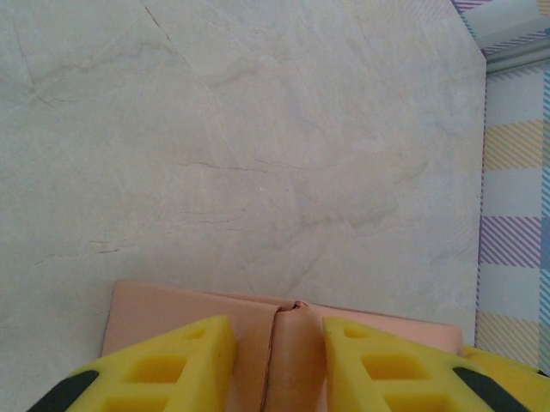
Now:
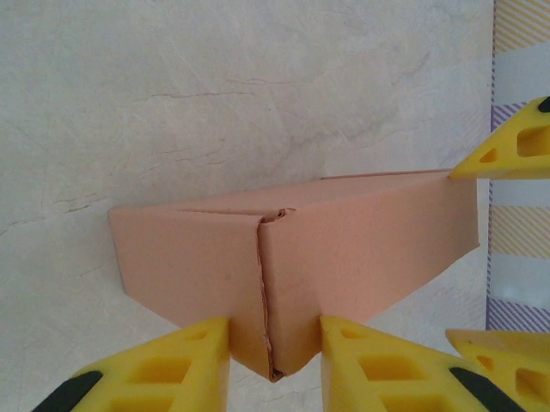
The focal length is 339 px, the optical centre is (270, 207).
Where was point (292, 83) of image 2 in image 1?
[309, 170]
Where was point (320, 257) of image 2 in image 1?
hidden
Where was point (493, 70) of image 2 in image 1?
[482, 184]
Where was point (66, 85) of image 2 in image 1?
[126, 143]
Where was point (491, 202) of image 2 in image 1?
[477, 307]
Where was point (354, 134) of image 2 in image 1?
[357, 222]
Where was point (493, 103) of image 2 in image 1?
[482, 213]
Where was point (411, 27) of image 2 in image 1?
[414, 137]
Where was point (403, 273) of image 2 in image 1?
hidden
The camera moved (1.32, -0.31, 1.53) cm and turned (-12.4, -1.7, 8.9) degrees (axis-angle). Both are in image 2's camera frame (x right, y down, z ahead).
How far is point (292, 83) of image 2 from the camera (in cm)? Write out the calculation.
Same point in image 1: (309, 170)
Lens distortion: small
With the camera's turn undone = (309, 170) rotated by (12.4, 1.7, -8.9) degrees = (309, 86)
Disparity in x = 309 − 292 = 17 px
Pixels from centre = 309 − 270 = 39 px
Depth = (focal length × move right − pixels from centre × move ahead) ÷ disparity = (339 × 1.32 − 39 × 1.53) ÷ 17 = (447.48 − 59.67) ÷ 17 = 387.81 ÷ 17 = 22.8 cm
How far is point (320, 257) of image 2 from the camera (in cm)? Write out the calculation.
Same point in image 1: hidden, so can't triangulate
Depth ≈ 8.9 cm
